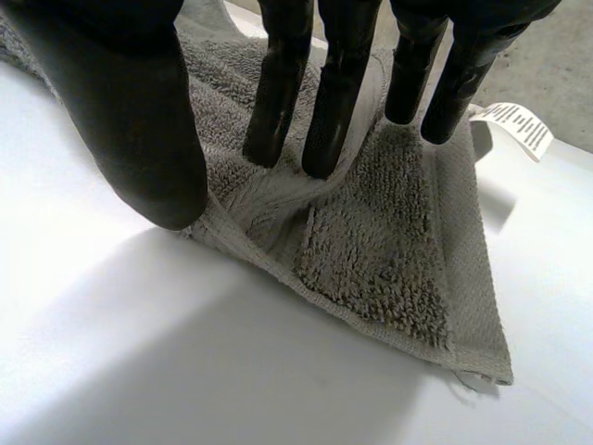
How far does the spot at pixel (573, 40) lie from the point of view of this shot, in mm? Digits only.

483

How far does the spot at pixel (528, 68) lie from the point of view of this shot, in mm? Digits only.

519

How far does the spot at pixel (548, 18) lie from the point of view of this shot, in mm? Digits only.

489

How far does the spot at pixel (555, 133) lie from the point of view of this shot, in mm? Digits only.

525

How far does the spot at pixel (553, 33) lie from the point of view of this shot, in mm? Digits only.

492

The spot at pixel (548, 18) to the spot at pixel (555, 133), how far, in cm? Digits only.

15.6

